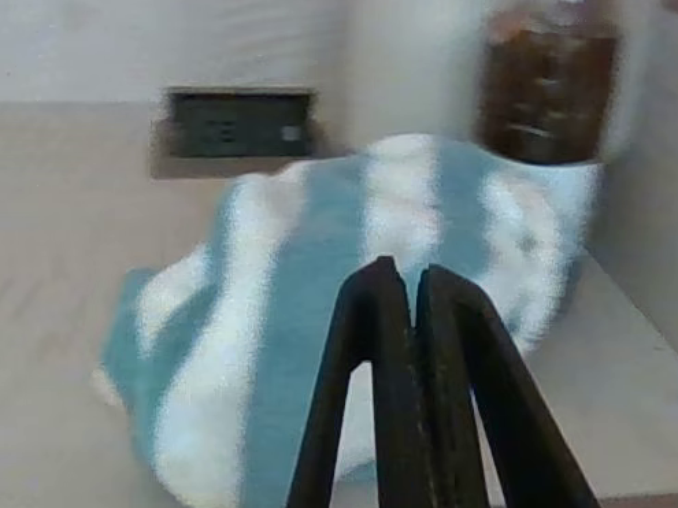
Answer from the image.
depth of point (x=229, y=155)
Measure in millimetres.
Estimated at 630 millimetres.

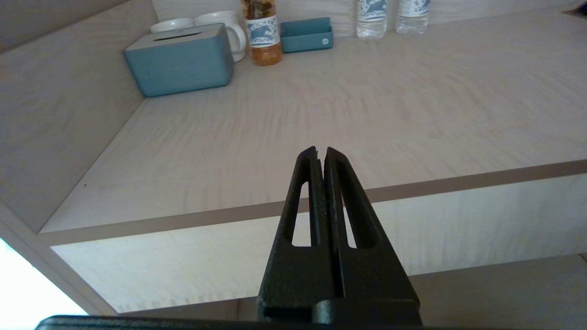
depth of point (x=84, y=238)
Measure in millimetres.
Estimated at 276 millimetres.

